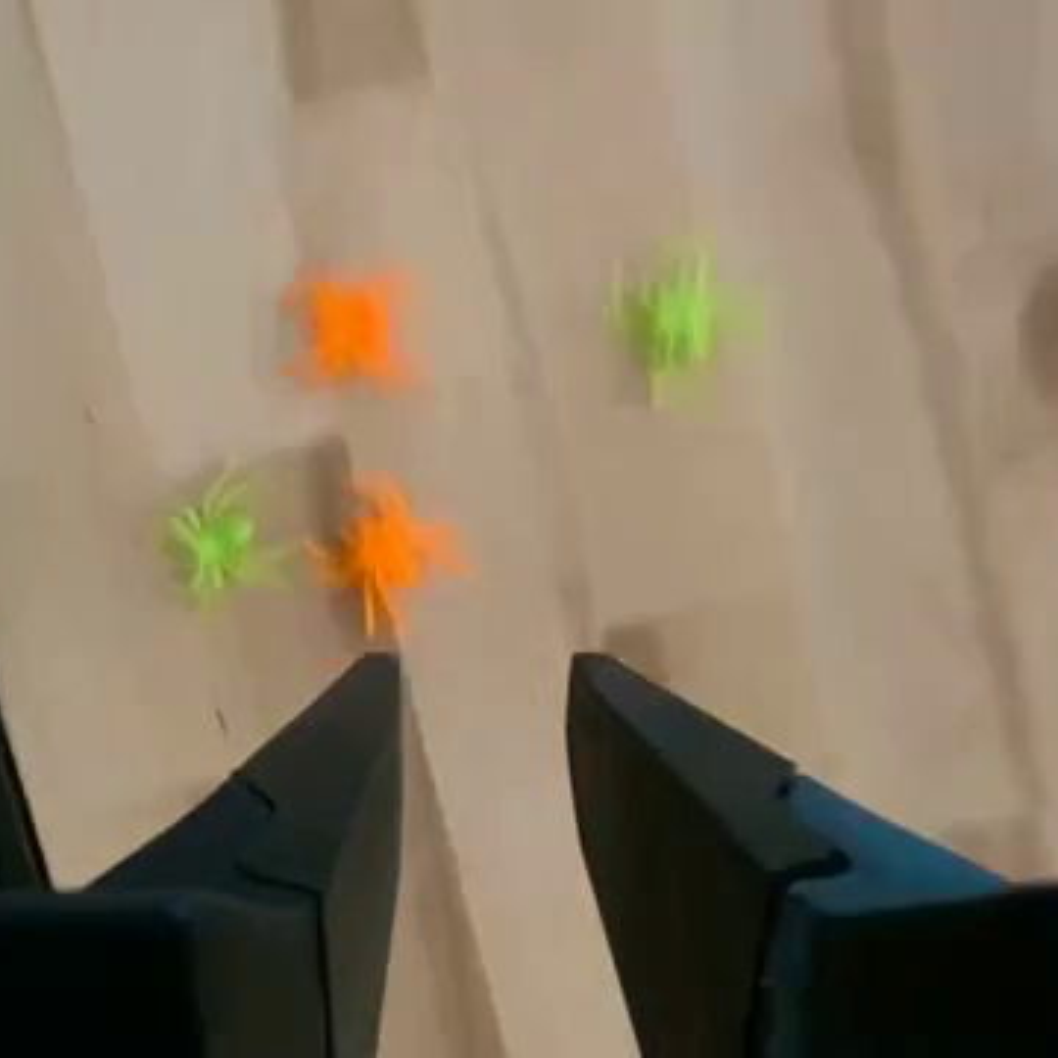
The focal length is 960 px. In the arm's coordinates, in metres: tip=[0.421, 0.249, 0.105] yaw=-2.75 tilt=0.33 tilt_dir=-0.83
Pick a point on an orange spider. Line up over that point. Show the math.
Orange spider: at (386, 551)
Going straight down, the gripper lands at: (509, 588)
Gap right in the image ≈ -0.028 m
Gap up in the image ≈ 0.008 m
Image right, in the arm's axes = (cos(yaw), sin(yaw)) = (cos(-2.75), sin(-2.75)) = (-0.924, -0.382)
Image up, in the arm's axes = (-sin(yaw), cos(yaw)) = (0.382, -0.924)
Move = gap right * image right + gap up * image up = -0.028 * (-0.924, -0.382) + 0.008 * (0.382, -0.924) = (0.029, 0.003) m
Goal = tip + move = (0.421, 0.249) + (0.029, 0.003) = (0.450, 0.252) m
Distance to move = sqrt(0.029^2 + 0.003^2) = 0.029 m
Lined up before moving (within 0.02 m)? 0.029 >= 0.02, so no
